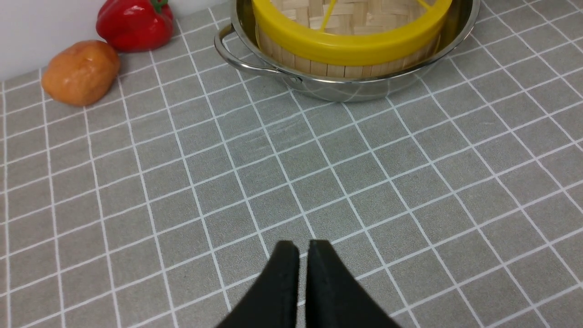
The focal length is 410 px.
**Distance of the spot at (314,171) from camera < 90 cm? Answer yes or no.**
yes

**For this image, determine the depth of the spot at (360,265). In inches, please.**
14.6

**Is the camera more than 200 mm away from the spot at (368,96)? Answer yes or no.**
yes

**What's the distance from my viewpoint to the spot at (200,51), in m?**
0.537

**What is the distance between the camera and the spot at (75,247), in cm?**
40.1

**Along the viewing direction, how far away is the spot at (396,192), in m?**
0.407

